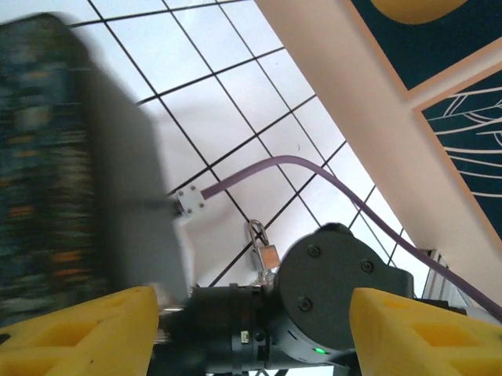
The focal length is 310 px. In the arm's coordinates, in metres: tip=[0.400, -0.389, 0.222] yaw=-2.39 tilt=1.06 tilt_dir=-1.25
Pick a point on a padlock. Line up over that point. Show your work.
Padlock: at (265, 251)
Where the gripper would land: (94, 325)
Error right in the image: about 0.165 m
Error up in the image: about 0.084 m
Image right, in the arm's axes = (cos(yaw), sin(yaw)) = (cos(-2.39), sin(-2.39)) = (-0.731, -0.683)
Image up, in the arm's axes = (-sin(yaw), cos(yaw)) = (0.683, -0.731)
Move = error right * image right + error up * image up = 0.165 * (-0.731, -0.683) + 0.084 * (0.683, -0.731) = (-0.063, -0.174) m
Goal = tip + move = (0.400, -0.389) + (-0.063, -0.174) = (0.337, -0.563) m
Length of the move = sqrt((-0.063)^2 + (-0.174)^2) = 0.185 m
Lined up to begin with (within 0.02 m)? 0.185 >= 0.02, so no
